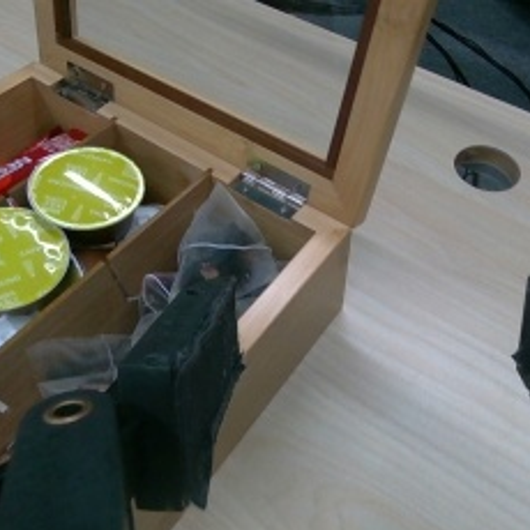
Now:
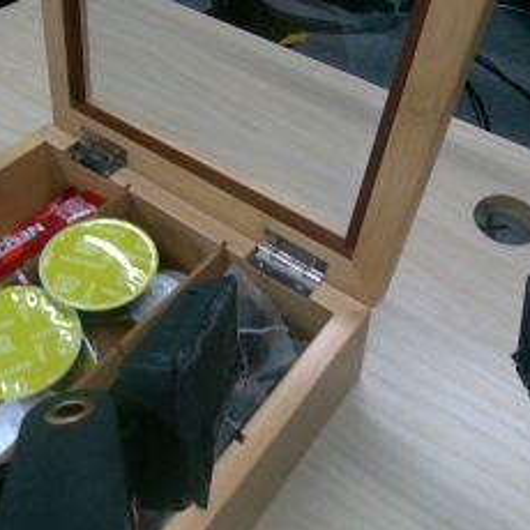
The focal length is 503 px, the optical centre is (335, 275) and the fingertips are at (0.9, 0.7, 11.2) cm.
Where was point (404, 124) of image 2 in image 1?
[381, 36]
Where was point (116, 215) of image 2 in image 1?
[104, 145]
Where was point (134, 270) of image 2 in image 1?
[121, 194]
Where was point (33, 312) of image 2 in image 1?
[21, 233]
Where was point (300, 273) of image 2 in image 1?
[283, 196]
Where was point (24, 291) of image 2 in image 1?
[12, 212]
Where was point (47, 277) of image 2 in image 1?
[35, 198]
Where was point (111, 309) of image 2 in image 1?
[98, 229]
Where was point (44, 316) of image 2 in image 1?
[32, 238]
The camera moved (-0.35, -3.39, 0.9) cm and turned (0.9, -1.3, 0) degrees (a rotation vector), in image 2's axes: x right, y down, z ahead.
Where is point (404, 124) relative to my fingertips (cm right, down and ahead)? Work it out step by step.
In image 1: (381, 36)
Lens distortion: small
Corrected for the turn = (381, 36) rotated by (-0.9, 1.3, 0) degrees = (392, 45)
Shift in y = 45 - 124 = -79 px
Pixels from centre = 45 - 275 = -230 px
Depth = (focal length · move down - pixels from centre · move ahead) / shift = (503 · (-3.39) - (-230) · 0.9) / (-79) = (-1705.17 - (-207)) / (-79) = -1498.17 / (-79) = 19.0 cm
Right of the camera = (x - centre x) · depth / focal length = (404 - 335) · 19.0 / 503 = 2.6 cm
Down from the camera = (y - centre y) · depth / focal length = (124 - 275) · 19.0 / 503 = -5.7 cm
Offset = (right, down, depth) - fingertips = (2.6, -5.7, 19.0) - (0.9, 0.7, 11.2) = (1.7, -6.4, 7.8) cm
Would closing now pinch that exact spot? no
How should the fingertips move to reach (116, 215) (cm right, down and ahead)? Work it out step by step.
In image 1: (104, 145)
Lens distortion: small
Corrected for the turn = (104, 145) rotated by (-0.9, 1.3, 0) degrees = (119, 155)
Shift in y = 155 - 215 = -60 px
Pixels from centre = 155 - 275 = -120 px
Depth = (focal length · move down - pixels from centre · move ahead) / shift = (503 · (-3.39) - (-120) · 0.9) / (-60) = (-1705.17 - (-108)) / (-60) = -1597.17 / (-60) = 26.6 cm
Right of the camera = (x - centre x) · depth / focal length = (116 - 335) · 26.6 / 503 = -11.6 cm
Down from the camera = (y - centre y) · depth / focal length = (215 - 275) · 26.6 / 503 = -3.2 cm
Offset = (right, down, depth) - fingertips = (-11.6, -3.2, 26.6) - (0.9, 0.7, 11.2) = (-12.5, -3.9, 15.4) cm
Would closing now pinch that exact spot? no
